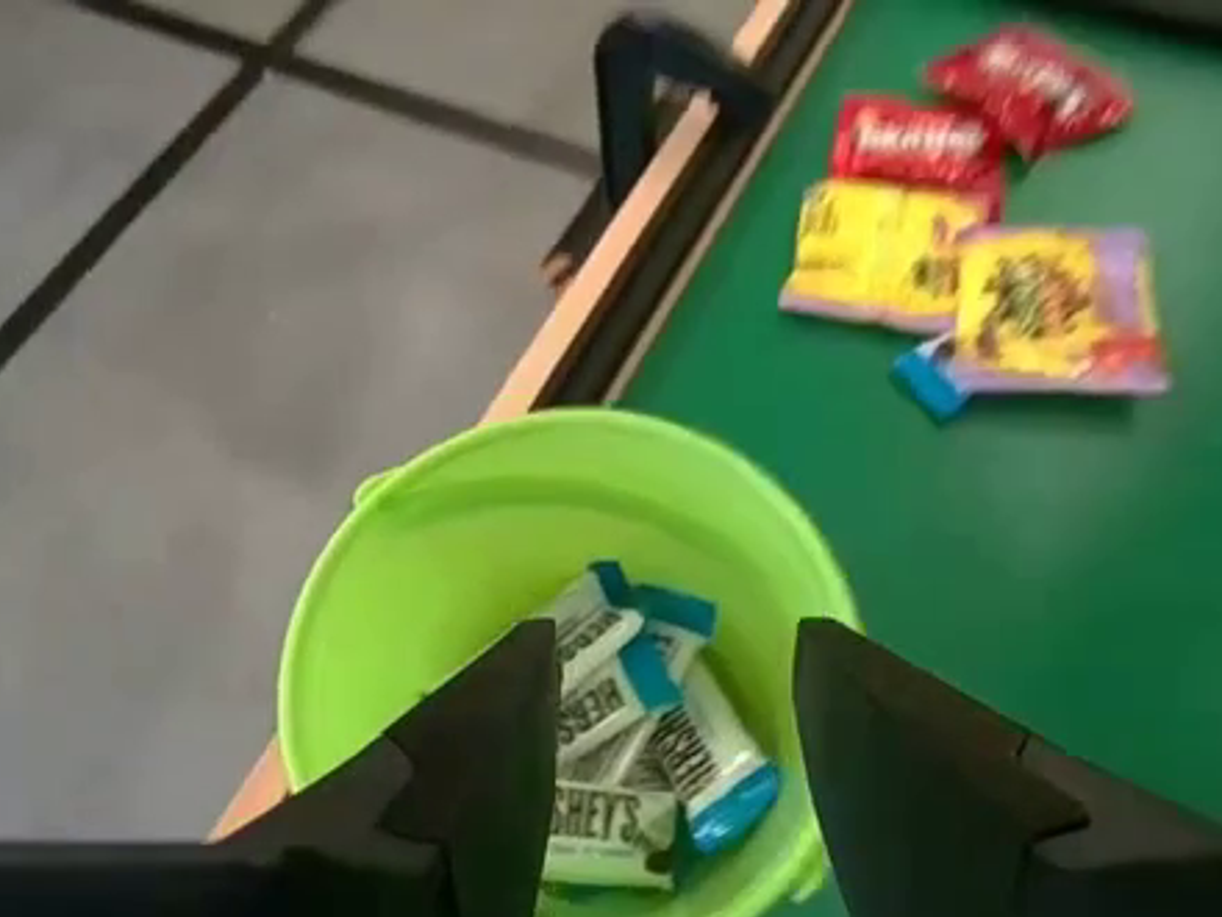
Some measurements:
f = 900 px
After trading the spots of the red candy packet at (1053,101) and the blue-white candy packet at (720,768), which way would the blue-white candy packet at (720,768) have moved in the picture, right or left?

right

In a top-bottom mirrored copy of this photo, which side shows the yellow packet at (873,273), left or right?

right

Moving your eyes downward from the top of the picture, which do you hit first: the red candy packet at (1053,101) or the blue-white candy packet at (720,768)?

the red candy packet

